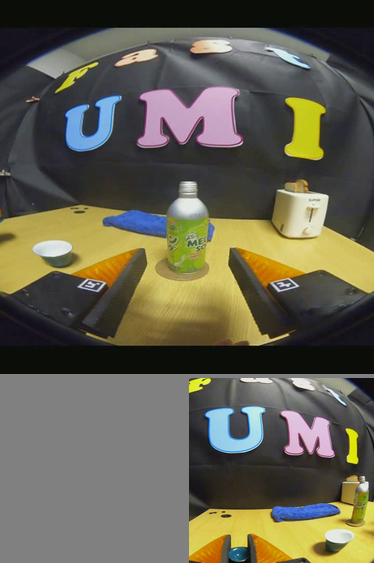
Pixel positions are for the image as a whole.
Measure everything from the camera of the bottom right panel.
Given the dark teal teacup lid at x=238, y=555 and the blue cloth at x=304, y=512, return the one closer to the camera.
The dark teal teacup lid.
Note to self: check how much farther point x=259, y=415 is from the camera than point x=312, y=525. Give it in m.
0.174 meters.
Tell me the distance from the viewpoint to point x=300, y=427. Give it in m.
0.647 meters.
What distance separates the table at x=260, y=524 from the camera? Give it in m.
0.407 meters.
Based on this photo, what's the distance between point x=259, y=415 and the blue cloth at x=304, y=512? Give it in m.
0.623 meters.
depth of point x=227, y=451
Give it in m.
0.525 meters.
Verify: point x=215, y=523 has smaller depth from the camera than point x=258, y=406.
Yes.
